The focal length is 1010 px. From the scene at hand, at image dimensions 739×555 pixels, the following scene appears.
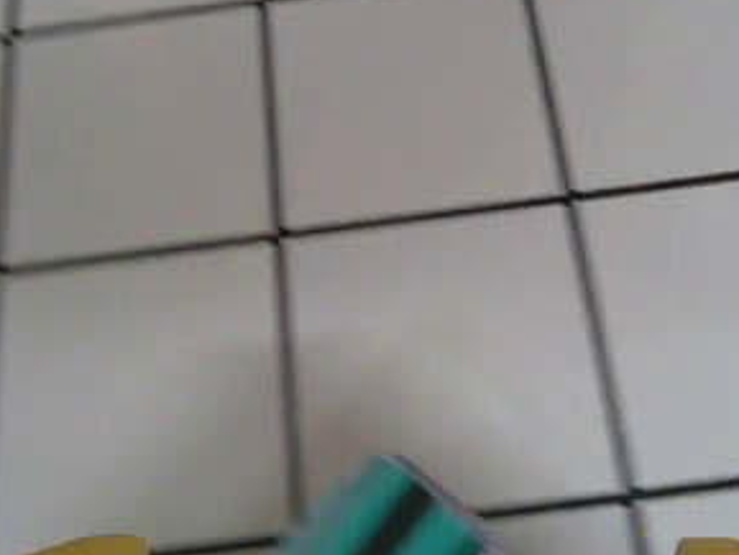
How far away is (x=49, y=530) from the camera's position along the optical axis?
0.32 metres

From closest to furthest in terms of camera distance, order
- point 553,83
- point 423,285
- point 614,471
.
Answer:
point 614,471, point 423,285, point 553,83

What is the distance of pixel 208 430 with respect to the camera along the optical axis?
323 mm

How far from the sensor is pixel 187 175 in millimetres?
359

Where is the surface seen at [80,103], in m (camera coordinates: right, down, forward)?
(-0.107, -0.065, 0.375)

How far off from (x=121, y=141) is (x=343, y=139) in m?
0.08

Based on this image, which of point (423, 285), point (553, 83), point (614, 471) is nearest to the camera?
point (614, 471)

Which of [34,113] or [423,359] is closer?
[423,359]

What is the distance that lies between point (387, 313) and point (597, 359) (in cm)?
6.8

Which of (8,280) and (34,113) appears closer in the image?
(8,280)

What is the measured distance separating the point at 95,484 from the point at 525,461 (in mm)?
133

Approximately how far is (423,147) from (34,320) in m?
0.14

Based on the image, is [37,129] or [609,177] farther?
[37,129]

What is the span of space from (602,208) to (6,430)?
208mm

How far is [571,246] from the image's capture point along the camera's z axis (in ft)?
1.09

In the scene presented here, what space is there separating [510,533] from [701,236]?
11.5 centimetres

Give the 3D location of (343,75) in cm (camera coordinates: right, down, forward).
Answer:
(-0.9, -7.4, 36.8)

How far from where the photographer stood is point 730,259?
0.33 m

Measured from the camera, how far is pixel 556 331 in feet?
1.06

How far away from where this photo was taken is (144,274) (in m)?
0.35

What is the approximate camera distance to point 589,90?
35.5 centimetres

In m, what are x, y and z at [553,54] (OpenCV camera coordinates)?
(0.067, -0.081, 0.362)

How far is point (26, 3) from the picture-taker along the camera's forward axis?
1.297 ft
